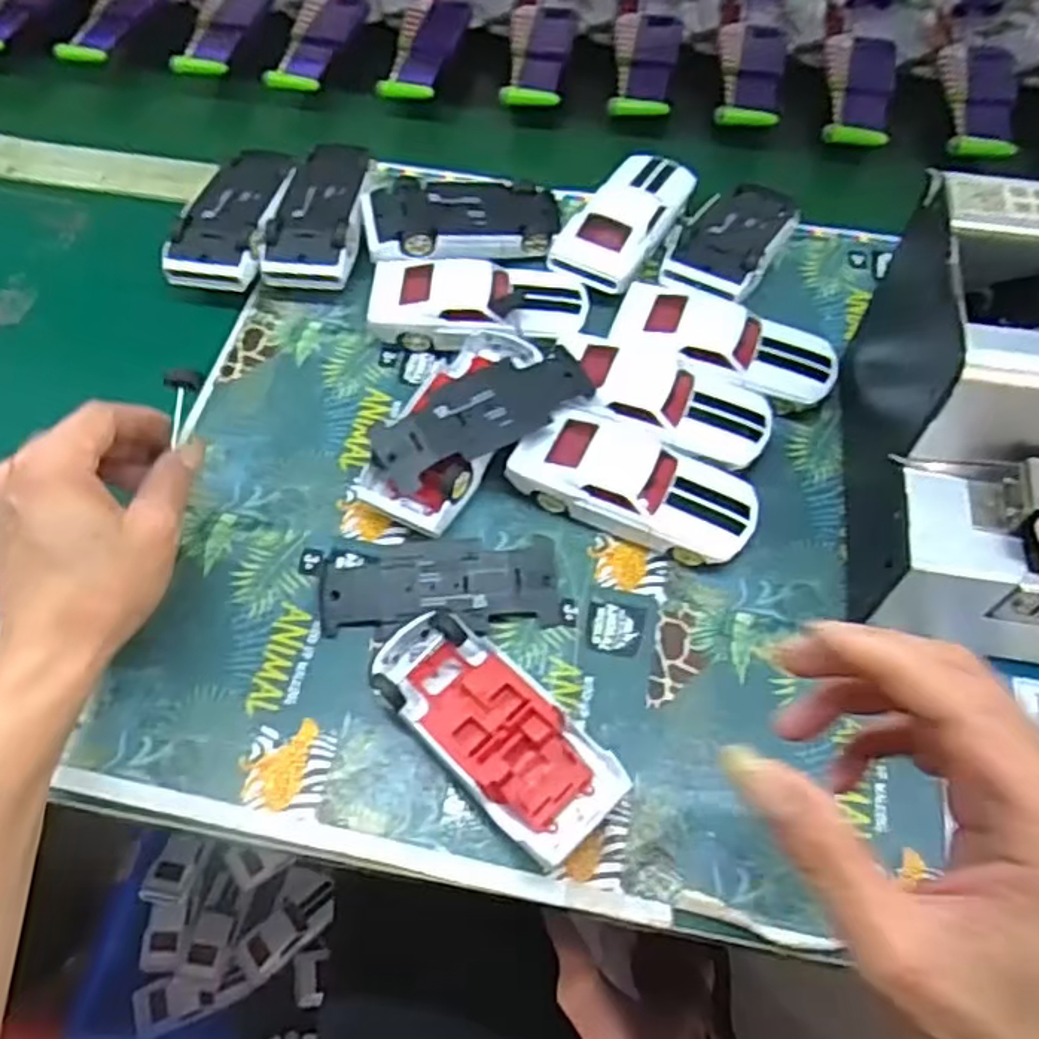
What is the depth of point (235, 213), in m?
0.544
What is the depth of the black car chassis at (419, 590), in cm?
44.3
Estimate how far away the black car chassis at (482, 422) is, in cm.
46.2
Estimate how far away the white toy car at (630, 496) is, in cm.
46.0
